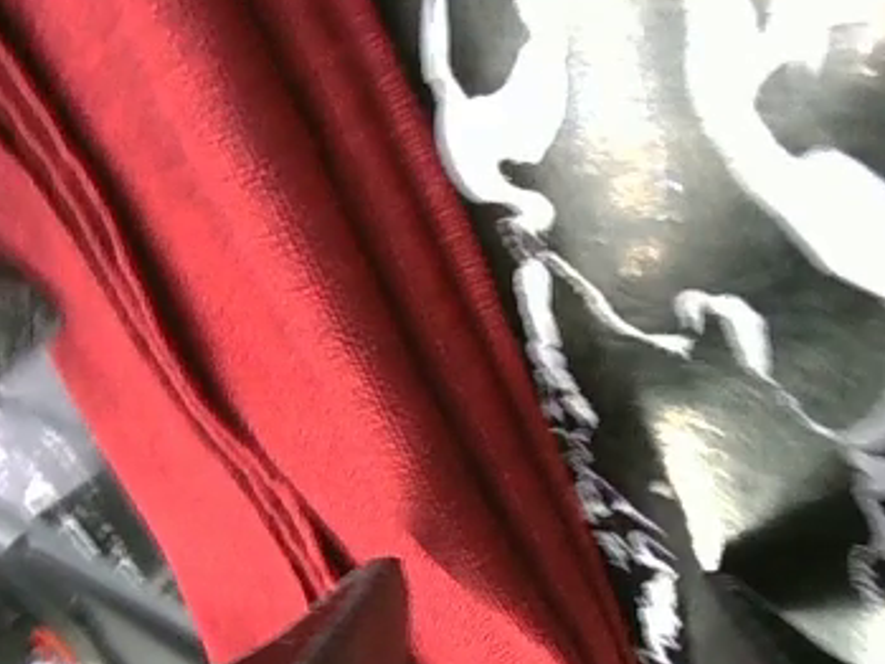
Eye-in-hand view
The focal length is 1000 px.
Only counting the approach direction, the cloth at 122,44 is forward of the fingertip plane by 5.3 cm.
The left/right gap between the gripper fingers and the cloth at 122,44 measures 5.9 cm to the left.
